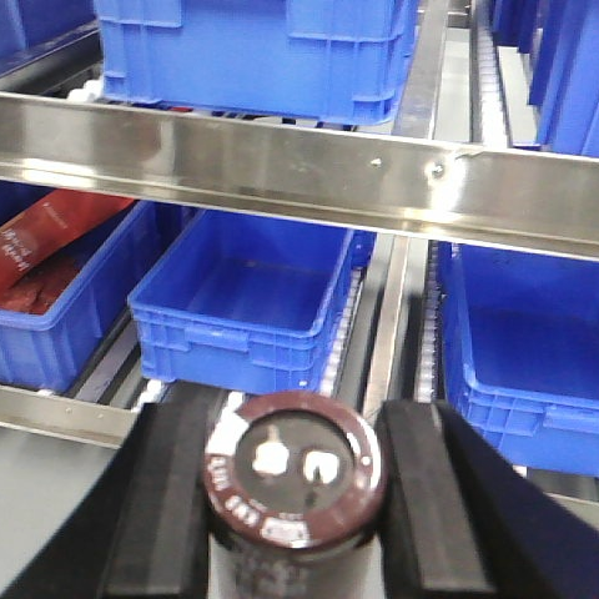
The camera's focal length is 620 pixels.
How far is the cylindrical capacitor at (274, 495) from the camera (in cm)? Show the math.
True span ~ 2.6 cm
Endpoints: (209, 495), (382, 495)
Apparent span = 382 - 209 = 173 px
Distance = focal length * true span / apparent span = 620 * 2.6 / 173 = 9.3 cm
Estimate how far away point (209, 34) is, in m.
0.640
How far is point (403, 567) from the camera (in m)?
0.084
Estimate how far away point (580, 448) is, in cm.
92.6
